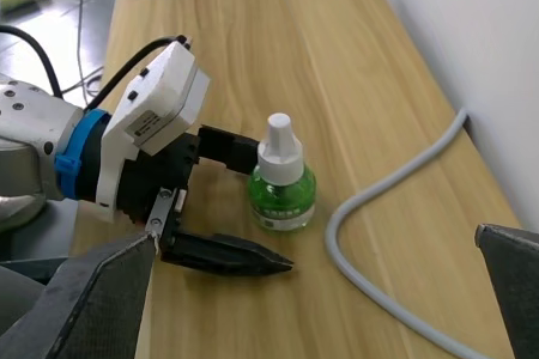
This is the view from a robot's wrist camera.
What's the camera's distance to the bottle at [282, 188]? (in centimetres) approx. 28.9 cm
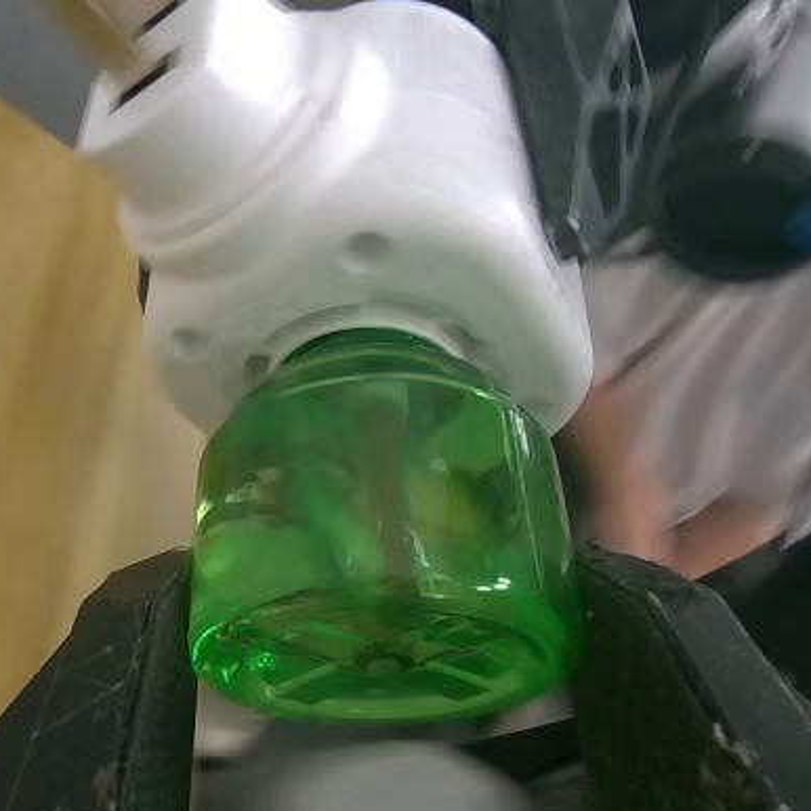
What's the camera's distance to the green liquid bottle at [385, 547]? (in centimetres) approx. 7.5 cm
